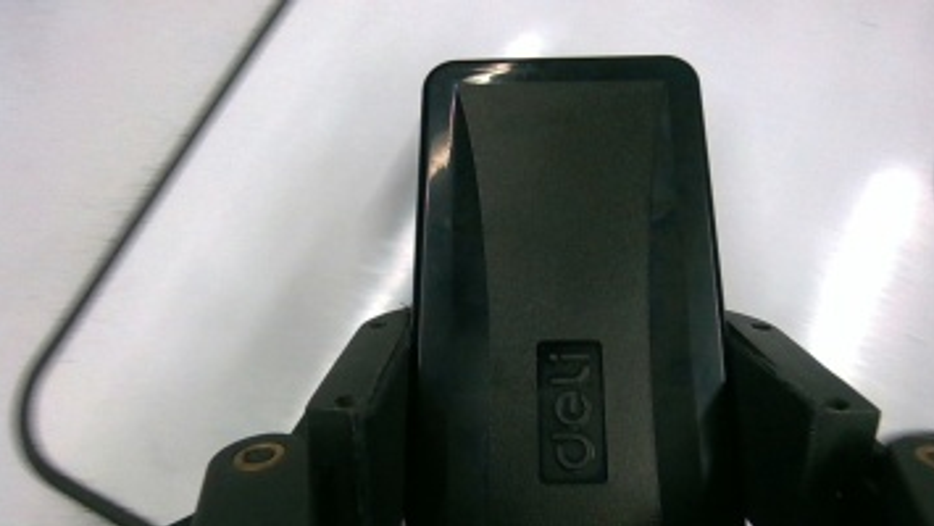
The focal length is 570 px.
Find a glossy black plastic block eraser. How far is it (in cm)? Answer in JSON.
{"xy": [577, 524], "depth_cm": 7.2}
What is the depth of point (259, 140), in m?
0.135
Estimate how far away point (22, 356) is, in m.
0.128
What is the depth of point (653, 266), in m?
0.082
